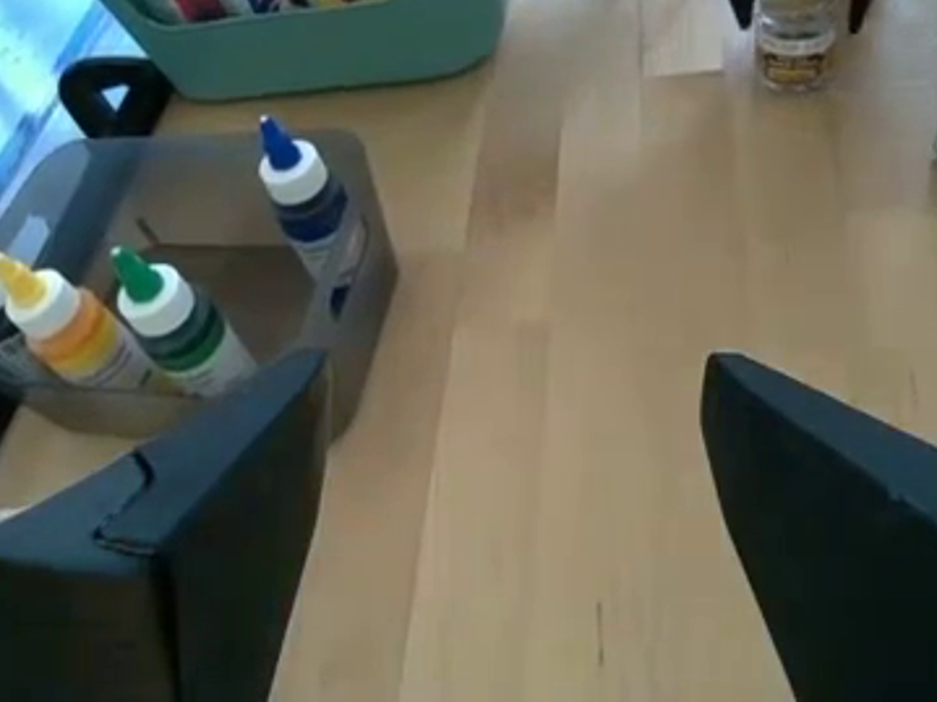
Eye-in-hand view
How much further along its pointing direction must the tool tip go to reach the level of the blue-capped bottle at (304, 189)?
Around 26.7 cm to go.
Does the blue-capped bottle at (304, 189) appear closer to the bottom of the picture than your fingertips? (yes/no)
No.
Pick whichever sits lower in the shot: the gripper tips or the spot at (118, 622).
The spot at (118, 622) is lower in the shot.
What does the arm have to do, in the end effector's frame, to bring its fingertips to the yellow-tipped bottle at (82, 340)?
Move the gripper 16.8 cm to the left, 11.4 cm down and 23.9 cm forward.
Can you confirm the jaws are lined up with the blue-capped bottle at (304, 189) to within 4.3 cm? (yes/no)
No.
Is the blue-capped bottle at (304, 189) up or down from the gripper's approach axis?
In the gripper's own frame, the vertical direction toward the blue-capped bottle at (304, 189) is down.
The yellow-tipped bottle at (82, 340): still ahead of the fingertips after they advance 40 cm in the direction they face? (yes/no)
No.
